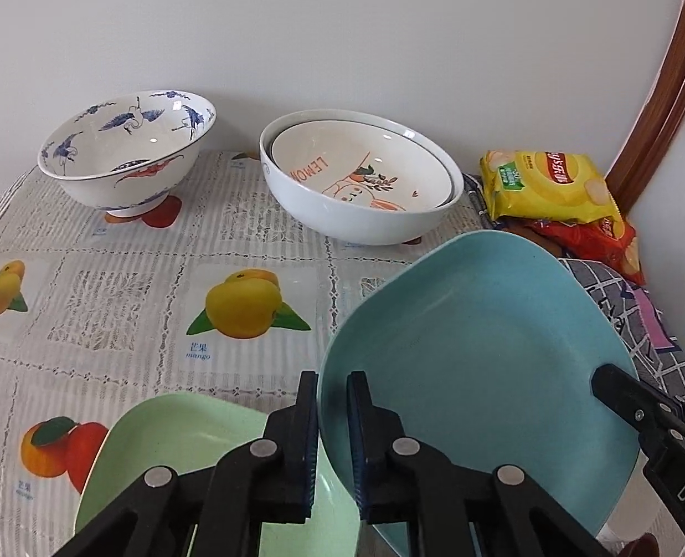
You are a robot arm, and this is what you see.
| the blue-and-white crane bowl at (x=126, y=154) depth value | 30.8 cm. |
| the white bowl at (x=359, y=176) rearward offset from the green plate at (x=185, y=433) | 20.6 cm. |
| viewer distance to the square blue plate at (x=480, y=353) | 14.6 cm. |
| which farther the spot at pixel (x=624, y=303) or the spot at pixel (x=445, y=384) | The spot at pixel (x=624, y=303). |
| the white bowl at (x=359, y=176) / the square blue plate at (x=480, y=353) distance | 27.5 cm. |
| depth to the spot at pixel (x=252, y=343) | 22.9 cm. |
